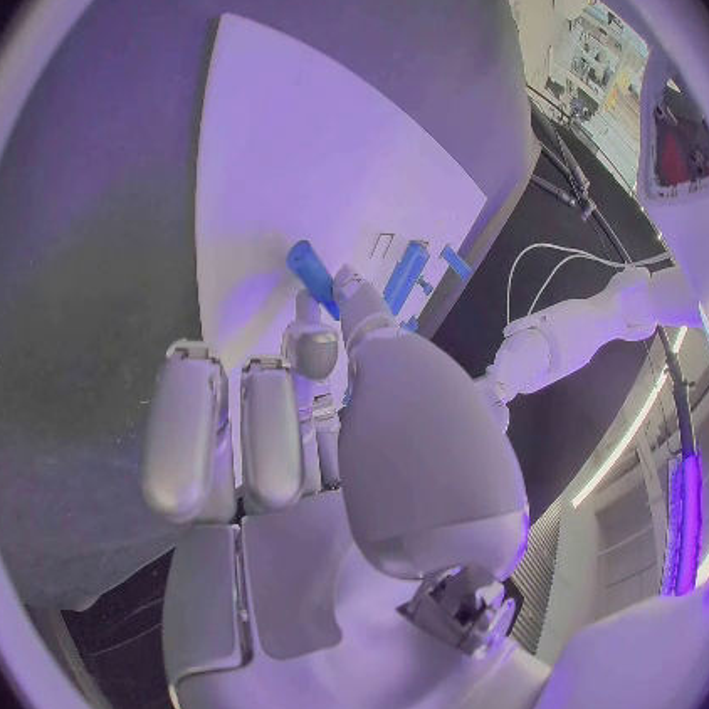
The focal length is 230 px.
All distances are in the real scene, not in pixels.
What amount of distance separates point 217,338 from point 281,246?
5.6 centimetres

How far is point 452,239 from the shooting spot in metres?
0.298

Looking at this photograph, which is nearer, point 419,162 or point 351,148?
point 351,148

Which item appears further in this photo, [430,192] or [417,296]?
[417,296]

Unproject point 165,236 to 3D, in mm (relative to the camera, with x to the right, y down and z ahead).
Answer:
(-76, -38, 68)

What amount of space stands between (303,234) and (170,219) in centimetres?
6.9

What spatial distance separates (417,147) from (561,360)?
0.374 meters

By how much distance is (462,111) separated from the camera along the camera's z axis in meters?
0.135

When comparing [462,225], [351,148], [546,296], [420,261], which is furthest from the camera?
[546,296]

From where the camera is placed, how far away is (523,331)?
338 millimetres

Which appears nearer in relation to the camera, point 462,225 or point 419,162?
point 419,162

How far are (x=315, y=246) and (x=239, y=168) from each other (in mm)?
63

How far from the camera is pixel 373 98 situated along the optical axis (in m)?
0.088

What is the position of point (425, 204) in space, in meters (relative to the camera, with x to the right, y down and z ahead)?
(0.066, -0.112, 0.188)

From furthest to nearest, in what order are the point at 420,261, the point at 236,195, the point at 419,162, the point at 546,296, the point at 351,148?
1. the point at 546,296
2. the point at 420,261
3. the point at 419,162
4. the point at 351,148
5. the point at 236,195

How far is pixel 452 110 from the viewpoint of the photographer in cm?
12.7

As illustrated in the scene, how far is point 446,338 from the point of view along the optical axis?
84.8cm

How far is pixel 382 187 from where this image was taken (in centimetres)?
13.7

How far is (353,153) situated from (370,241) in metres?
0.056

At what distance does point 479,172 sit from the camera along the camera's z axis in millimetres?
223

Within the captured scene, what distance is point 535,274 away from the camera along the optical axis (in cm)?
57.2

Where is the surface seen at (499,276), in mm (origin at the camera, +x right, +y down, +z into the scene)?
(486, -210, 651)

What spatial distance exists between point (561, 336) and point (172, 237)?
1.593 ft
